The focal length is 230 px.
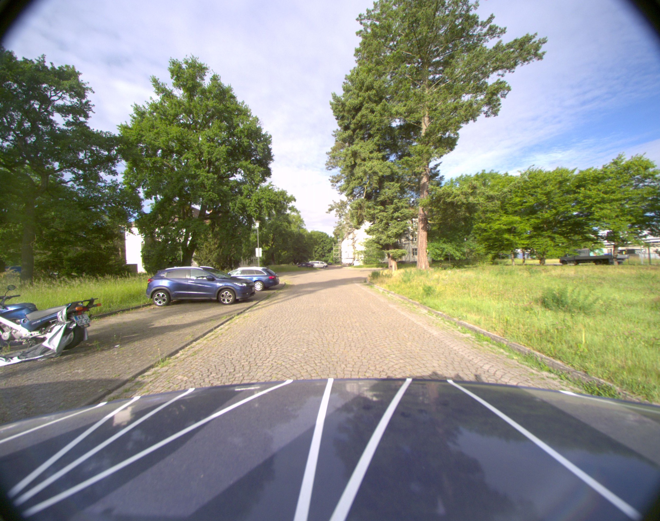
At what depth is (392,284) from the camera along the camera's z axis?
13223mm

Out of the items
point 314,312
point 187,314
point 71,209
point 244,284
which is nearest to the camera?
point 314,312

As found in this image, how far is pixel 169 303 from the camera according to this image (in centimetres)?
934

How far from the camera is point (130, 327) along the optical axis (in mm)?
6803

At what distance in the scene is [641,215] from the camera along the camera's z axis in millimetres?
21131

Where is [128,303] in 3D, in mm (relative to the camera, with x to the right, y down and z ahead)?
(-8177, 1630, 9331)

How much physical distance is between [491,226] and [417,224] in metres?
9.21

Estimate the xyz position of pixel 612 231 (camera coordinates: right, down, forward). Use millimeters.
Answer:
(24862, -2771, 20508)

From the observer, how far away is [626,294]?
7864mm

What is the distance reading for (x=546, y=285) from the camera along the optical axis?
30.1ft

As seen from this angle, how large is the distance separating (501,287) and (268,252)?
6425 centimetres

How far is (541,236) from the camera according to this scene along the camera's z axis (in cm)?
2578

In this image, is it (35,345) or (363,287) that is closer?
(35,345)

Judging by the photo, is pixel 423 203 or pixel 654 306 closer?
pixel 654 306

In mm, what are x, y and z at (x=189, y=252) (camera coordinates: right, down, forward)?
(-17778, -1339, 29132)

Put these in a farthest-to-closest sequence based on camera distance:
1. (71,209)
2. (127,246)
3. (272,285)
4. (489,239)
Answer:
1. (127,246)
2. (489,239)
3. (71,209)
4. (272,285)

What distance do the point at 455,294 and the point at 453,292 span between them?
26cm

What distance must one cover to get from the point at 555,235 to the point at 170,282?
131ft

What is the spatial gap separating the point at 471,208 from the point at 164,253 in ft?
101

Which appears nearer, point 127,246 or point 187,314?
point 187,314

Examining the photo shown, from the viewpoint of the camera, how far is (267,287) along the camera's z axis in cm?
1401

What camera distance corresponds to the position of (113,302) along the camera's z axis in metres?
8.75

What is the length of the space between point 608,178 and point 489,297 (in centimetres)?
2542
